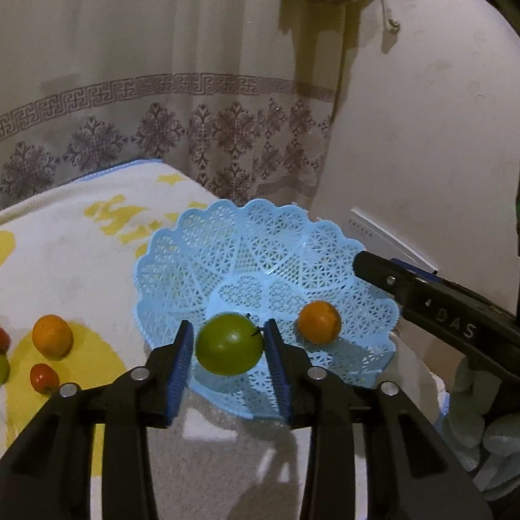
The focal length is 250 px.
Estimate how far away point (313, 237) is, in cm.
25.6
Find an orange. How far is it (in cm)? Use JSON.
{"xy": [319, 322], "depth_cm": 18.4}
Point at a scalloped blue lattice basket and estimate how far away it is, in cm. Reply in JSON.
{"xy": [243, 256], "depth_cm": 26.3}
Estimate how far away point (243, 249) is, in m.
0.265
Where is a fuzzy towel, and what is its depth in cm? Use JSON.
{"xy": [71, 256], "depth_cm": 25.6}
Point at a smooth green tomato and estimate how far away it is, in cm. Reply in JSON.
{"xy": [230, 349], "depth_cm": 11.0}
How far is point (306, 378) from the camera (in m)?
0.071
